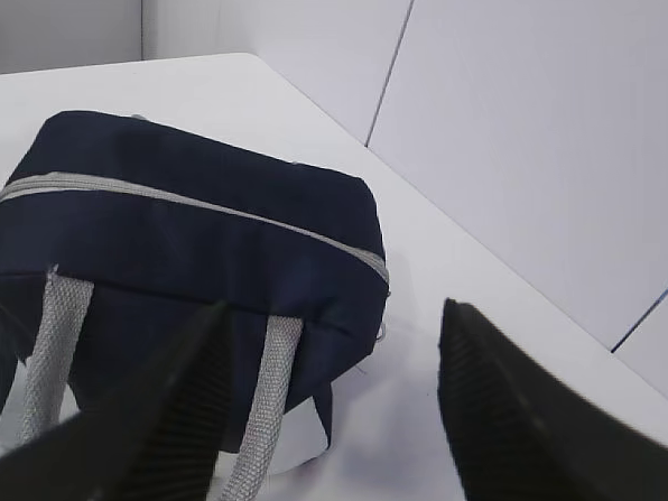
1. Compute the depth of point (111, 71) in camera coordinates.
79 centimeters.
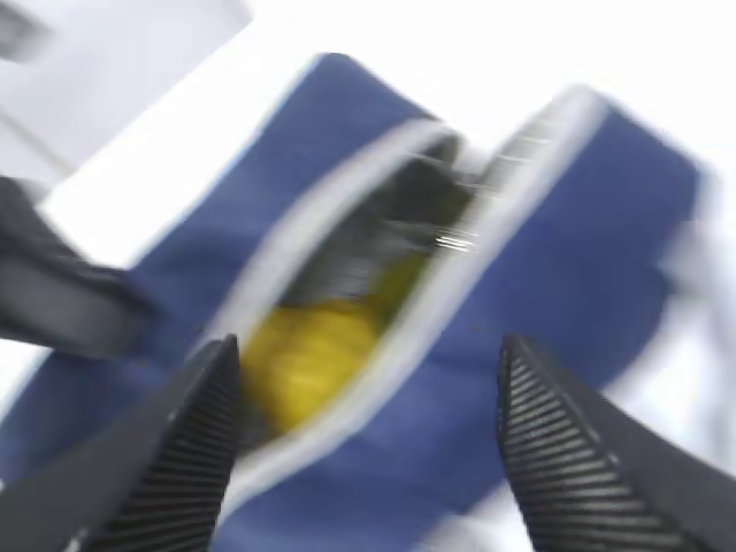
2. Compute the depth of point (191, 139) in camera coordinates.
56 centimeters.
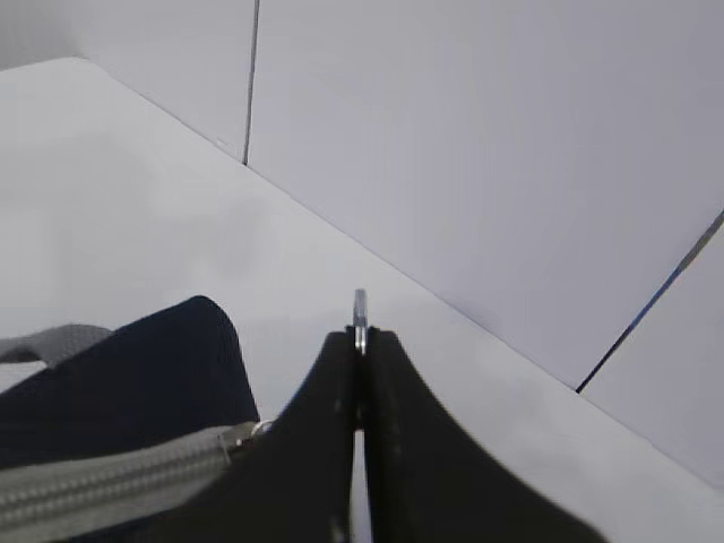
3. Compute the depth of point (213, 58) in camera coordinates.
55 centimeters.
